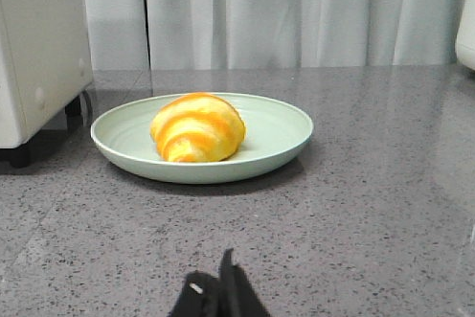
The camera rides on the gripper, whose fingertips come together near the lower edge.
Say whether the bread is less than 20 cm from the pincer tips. no
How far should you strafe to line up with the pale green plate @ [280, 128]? My estimate is 6.4 cm to the right.
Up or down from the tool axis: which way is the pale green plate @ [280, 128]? Move down.
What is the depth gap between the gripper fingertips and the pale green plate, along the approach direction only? The pale green plate is 34.5 cm ahead.
